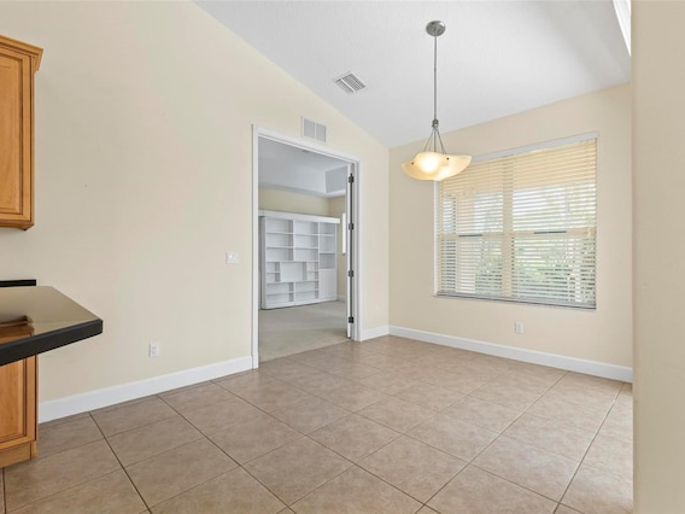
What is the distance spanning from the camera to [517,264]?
155 inches

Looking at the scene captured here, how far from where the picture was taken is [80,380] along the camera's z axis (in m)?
2.69

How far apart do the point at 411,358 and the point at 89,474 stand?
9.92 ft

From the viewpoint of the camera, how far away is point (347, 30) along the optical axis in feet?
10.3

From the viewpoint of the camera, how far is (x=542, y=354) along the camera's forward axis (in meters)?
3.70

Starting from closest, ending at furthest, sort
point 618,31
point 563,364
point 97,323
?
1. point 97,323
2. point 618,31
3. point 563,364

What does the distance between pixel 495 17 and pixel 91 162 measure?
345cm

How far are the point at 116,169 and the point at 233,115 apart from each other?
125 cm

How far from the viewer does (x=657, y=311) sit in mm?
987

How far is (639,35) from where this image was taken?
102 centimetres

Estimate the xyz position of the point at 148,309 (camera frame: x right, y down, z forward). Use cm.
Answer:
(-169, 46, 303)

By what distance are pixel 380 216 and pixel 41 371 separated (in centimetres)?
406

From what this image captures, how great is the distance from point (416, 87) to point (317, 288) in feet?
20.2

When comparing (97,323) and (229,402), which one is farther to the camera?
(229,402)

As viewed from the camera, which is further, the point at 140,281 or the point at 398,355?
the point at 398,355

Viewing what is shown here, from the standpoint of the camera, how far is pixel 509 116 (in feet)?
12.9

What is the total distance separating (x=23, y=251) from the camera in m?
2.46

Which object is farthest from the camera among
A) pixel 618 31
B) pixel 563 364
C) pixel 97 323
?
pixel 563 364

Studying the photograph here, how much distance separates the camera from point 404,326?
5.04 m

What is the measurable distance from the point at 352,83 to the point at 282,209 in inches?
199

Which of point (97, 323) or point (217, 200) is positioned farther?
point (217, 200)

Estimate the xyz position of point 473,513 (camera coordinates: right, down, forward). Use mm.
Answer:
(620, 1210, 1584)

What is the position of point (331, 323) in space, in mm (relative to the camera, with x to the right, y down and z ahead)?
(-197, 1201, 6091)
